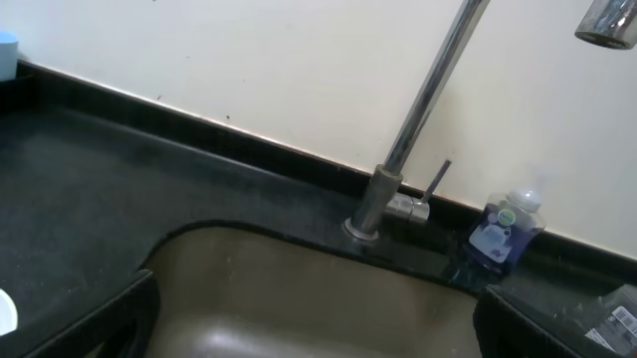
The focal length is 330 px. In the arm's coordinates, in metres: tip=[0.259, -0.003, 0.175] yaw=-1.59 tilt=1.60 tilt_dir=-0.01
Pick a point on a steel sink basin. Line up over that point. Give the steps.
Steel sink basin: at (266, 298)
Going straight down, the gripper lands: below the picture
Error right in the picture ≈ 0.005 m
Error up in the picture ≈ 0.224 m
Picture right, in the arm's axes = (cos(yaw), sin(yaw)) = (cos(-1.59), sin(-1.59)) = (-0.019, -1.000)
Picture up, in the arm's axes = (-sin(yaw), cos(yaw)) = (1.000, -0.019)
Move = error right × picture right + error up × picture up = 0.005 × (-0.019, -1.000) + 0.224 × (1.000, -0.019) = (0.224, -0.009) m
Goal = tip + move = (0.259, -0.003) + (0.224, -0.009) = (0.483, -0.012) m
Length of the move = √(0.224² + (-0.009)²) = 0.224 m
Lined up to begin with (within 0.02 m)? 0.224 ≥ 0.02, so no
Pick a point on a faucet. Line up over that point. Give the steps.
Faucet: at (607, 29)
Going straight down, the gripper lands: below the picture
Error right in the picture ≈ 0.164 m
Error up in the picture ≈ 0.171 m
Picture right, in the arm's axes = (cos(yaw), sin(yaw)) = (cos(-1.59), sin(-1.59)) = (-0.019, -1.000)
Picture up, in the arm's axes = (-sin(yaw), cos(yaw)) = (1.000, -0.019)
Move = error right × picture right + error up × picture up = 0.164 × (-0.019, -1.000) + 0.171 × (1.000, -0.019) = (0.168, -0.167) m
Goal = tip + move = (0.259, -0.003) + (0.168, -0.167) = (0.427, -0.170) m
Length of the move = √(0.168² + (-0.167)²) = 0.237 m
Lined up to begin with (within 0.02 m)? 0.237 ≥ 0.02, so no
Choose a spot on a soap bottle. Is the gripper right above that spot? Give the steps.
Soap bottle: at (510, 224)
Going straight down, the gripper lands: below the picture
Error right in the picture ≈ 0.294 m
Error up in the picture ≈ 0.297 m
Picture right, in the arm's axes = (cos(yaw), sin(yaw)) = (cos(-1.59), sin(-1.59)) = (-0.019, -1.000)
Picture up, in the arm's axes = (-sin(yaw), cos(yaw)) = (1.000, -0.019)
Move = error right × picture right + error up × picture up = 0.294 × (-0.019, -1.000) + 0.297 × (1.000, -0.019) = (0.291, -0.300) m
Goal = tip + move = (0.259, -0.003) + (0.291, -0.300) = (0.550, -0.303) m
Length of the move = √(0.291² + (-0.300)²) = 0.418 m
Lined up (within 0.02 m)? 0.418 ≥ 0.02, so no
